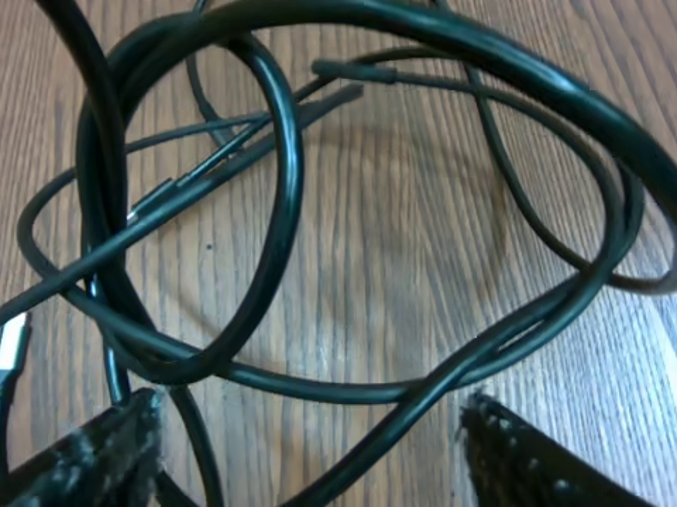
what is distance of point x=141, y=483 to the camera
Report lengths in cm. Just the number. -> 8.8
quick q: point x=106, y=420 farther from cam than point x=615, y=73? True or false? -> False
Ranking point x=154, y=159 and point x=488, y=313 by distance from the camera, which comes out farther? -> point x=154, y=159
